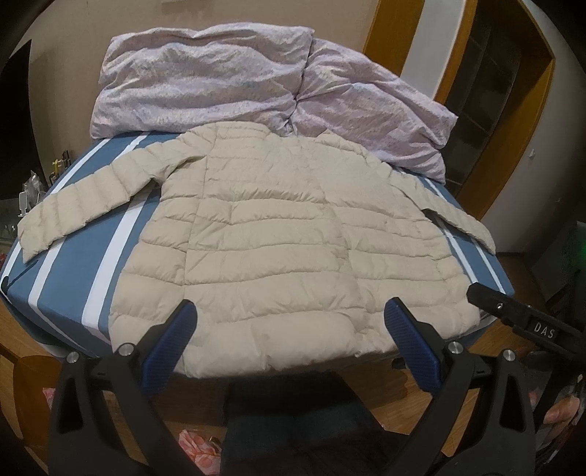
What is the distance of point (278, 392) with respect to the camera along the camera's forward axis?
381mm

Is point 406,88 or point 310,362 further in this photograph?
point 406,88

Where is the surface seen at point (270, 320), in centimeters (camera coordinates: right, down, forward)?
(-2.0, 7.7, 20.2)

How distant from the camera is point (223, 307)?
8.23 inches

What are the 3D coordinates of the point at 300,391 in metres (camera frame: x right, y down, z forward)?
(0.019, 0.318, 0.388)

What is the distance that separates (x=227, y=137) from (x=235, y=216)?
10.27 inches

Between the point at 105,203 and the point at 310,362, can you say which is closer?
the point at 310,362

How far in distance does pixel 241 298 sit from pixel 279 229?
4.34 inches

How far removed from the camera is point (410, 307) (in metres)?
0.26

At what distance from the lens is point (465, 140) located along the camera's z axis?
3.651ft

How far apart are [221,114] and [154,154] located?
0.23 metres

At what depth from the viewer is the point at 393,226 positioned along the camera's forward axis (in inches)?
14.41

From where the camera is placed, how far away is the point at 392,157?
61.2 cm

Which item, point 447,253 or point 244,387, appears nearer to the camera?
point 447,253

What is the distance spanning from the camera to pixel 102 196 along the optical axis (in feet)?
0.90

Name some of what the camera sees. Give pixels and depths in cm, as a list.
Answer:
- flat jacket [271,242]: 27.4 cm

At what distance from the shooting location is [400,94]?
0.52m

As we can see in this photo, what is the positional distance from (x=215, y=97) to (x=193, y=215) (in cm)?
40.2
